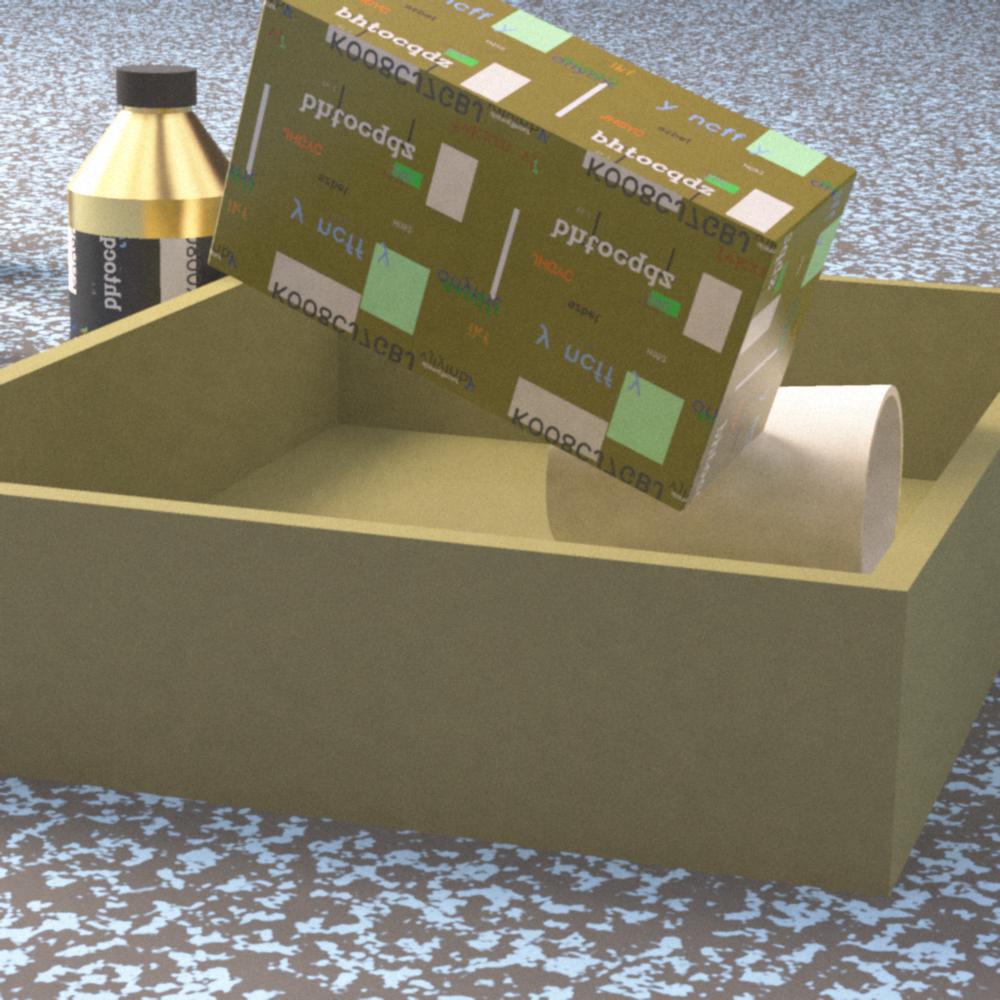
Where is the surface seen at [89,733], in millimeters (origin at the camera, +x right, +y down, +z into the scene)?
(-105, 60, 706)

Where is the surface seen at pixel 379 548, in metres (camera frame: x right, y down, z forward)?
(-0.029, 0.012, 0.669)

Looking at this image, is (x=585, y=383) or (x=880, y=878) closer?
(x=880, y=878)

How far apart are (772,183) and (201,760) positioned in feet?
0.747

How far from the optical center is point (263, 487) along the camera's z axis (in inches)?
39.15

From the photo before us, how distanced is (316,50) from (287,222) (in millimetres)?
56

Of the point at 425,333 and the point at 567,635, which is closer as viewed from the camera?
the point at 567,635

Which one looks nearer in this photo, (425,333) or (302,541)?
(302,541)

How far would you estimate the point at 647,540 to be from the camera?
2.822 ft

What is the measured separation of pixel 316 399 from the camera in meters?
1.068

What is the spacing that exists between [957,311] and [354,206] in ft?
0.948

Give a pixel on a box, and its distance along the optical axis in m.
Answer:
(530, 226), 0.780 m

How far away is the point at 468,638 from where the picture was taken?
2.189 ft

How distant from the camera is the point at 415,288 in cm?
80.8

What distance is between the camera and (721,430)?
2.596ft

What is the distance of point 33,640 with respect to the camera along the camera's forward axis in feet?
2.313

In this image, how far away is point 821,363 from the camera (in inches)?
40.39

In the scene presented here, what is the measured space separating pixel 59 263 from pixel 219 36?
126.2cm
